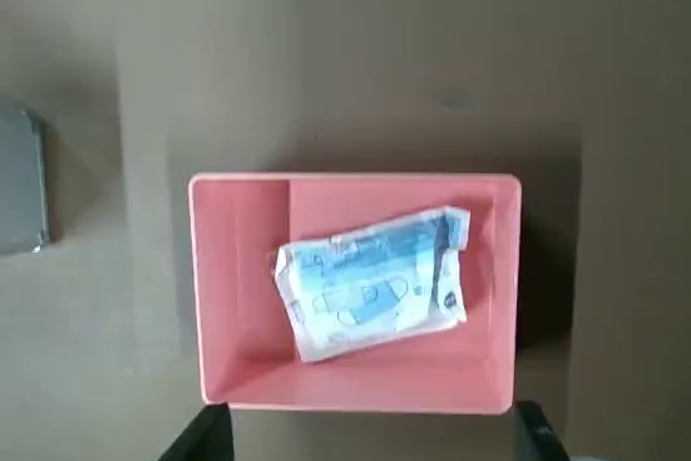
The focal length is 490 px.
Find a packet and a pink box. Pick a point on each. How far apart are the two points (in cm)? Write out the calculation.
Packet: pixel (370, 284), depth ≈ 55.5 cm
Pink box: pixel (240, 312), depth ≈ 58.2 cm
Offset in the image plane ≈ 16.3 cm
Depth offset = 58.2 − 55.5 = 2.7 cm
Distance = √(offset in the image plane² + depth offset²) = √(16.3² + 2.7²) = 16.5 cm
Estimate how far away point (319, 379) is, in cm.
55.3
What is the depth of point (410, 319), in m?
0.560
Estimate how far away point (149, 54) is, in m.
0.551
